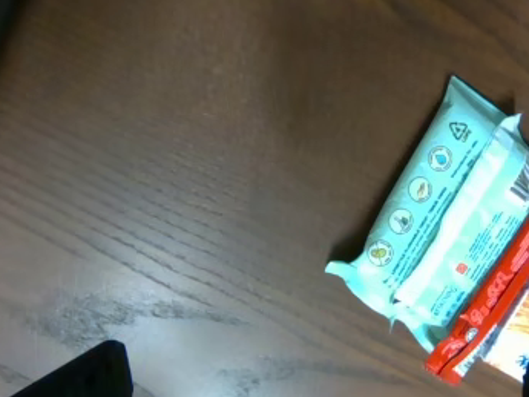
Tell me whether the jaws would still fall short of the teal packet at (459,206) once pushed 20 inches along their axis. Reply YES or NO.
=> NO.
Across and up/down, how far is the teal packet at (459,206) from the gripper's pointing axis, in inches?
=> 2.7 inches right and 1.8 inches down.
